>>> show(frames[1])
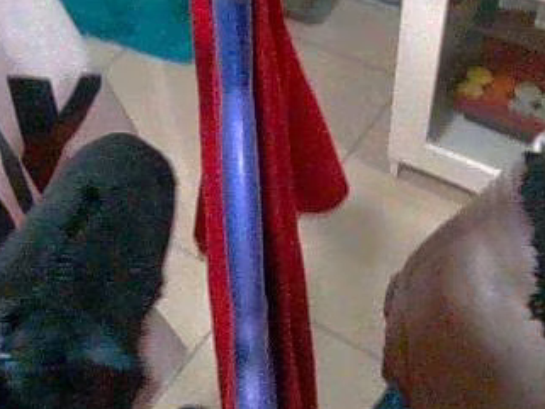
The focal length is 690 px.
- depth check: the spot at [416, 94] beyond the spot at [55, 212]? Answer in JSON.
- {"value": true}
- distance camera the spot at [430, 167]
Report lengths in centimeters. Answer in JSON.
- {"value_cm": 103.2}
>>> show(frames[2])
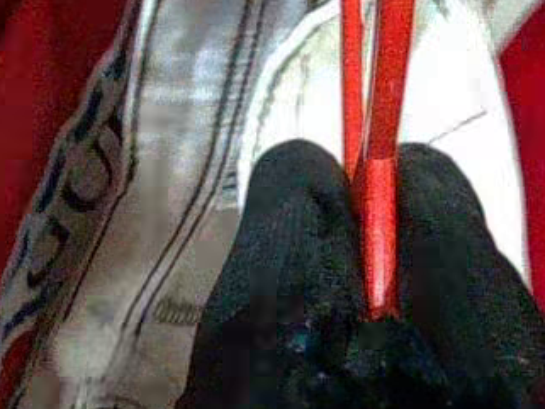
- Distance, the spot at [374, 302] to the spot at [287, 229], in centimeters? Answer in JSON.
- {"value_cm": 1.2}
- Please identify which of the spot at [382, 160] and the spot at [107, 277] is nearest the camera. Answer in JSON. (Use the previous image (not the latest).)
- {"value": "spot at [107, 277]"}
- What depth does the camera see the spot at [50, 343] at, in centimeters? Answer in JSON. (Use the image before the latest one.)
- {"value_cm": 6.6}
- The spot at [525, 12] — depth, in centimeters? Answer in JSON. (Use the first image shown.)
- {"value_cm": 84.7}
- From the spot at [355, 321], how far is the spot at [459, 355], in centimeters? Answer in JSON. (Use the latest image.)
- {"value_cm": 1.0}
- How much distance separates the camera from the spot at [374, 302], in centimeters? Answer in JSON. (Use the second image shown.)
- {"value_cm": 7.2}
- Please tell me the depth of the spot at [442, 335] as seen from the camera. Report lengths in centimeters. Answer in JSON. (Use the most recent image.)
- {"value_cm": 6.4}
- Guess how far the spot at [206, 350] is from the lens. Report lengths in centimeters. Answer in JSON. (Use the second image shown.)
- {"value_cm": 6.6}
